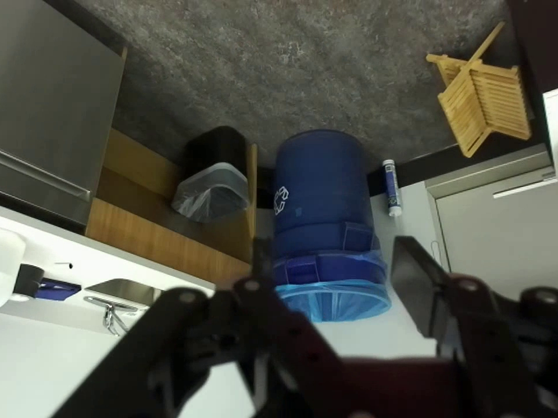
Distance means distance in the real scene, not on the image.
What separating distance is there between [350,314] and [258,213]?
850mm

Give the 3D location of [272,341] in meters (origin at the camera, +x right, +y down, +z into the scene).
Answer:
(-0.001, 0.029, 0.093)

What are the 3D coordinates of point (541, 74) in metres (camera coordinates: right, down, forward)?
(0.801, -0.415, 1.367)

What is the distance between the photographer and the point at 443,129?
2.219 m

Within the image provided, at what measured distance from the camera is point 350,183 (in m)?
2.087

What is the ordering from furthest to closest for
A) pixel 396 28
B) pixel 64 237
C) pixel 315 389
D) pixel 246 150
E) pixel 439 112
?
pixel 246 150 > pixel 439 112 > pixel 396 28 > pixel 64 237 > pixel 315 389

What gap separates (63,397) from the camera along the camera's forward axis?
1.686 meters

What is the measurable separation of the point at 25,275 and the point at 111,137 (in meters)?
1.001

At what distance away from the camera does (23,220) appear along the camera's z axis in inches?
44.40

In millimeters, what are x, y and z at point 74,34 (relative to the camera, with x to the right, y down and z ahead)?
(-736, -628, 1486)

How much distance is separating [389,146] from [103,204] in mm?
1561

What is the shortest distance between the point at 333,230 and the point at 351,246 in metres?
0.105

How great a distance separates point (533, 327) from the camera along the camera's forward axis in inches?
4.65

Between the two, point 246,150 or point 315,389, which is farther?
point 246,150

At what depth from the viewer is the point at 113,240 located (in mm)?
1380

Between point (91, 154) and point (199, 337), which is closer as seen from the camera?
point (199, 337)

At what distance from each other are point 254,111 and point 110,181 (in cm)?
80.1

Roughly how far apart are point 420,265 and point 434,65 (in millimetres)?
1916

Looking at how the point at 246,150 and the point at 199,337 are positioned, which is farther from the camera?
the point at 246,150

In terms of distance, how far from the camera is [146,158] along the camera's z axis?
7.697 feet

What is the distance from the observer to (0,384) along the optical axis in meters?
1.522

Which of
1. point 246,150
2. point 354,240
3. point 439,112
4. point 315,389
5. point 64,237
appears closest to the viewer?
point 315,389

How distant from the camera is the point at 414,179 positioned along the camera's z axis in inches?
94.13
